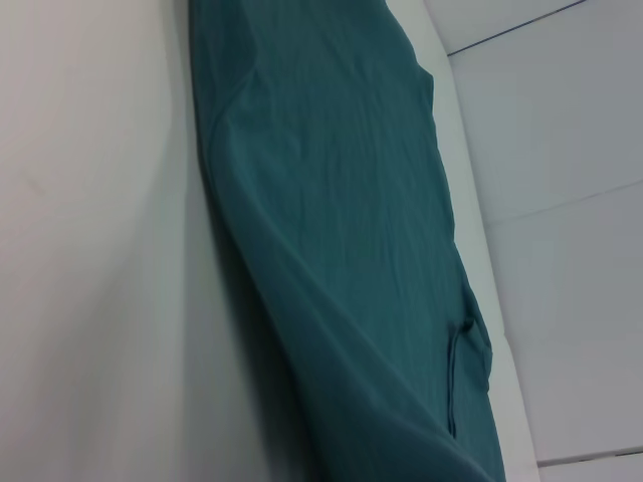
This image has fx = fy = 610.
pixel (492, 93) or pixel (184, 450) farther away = pixel (492, 93)
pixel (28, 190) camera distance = 0.173 m
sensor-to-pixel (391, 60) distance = 0.640 m
